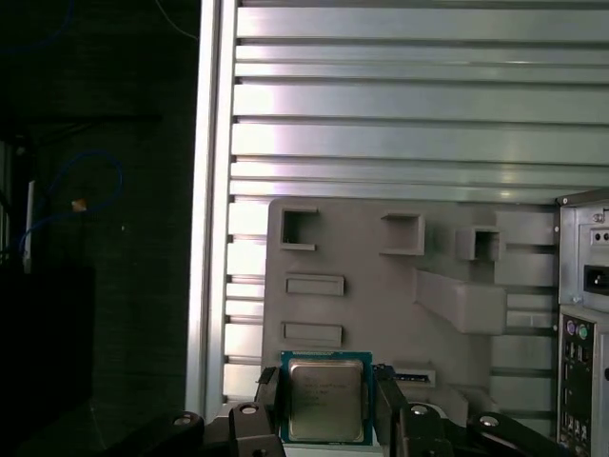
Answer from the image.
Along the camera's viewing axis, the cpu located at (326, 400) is 0.146 m out.
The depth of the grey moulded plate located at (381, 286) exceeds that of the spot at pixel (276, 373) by 0.218 m.
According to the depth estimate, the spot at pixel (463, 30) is 0.367 m from the camera.
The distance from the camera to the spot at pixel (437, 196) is 0.366 m.
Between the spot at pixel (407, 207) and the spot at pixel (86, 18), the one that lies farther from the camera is the spot at pixel (86, 18).
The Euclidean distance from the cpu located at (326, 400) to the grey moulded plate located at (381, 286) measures 0.224 m.
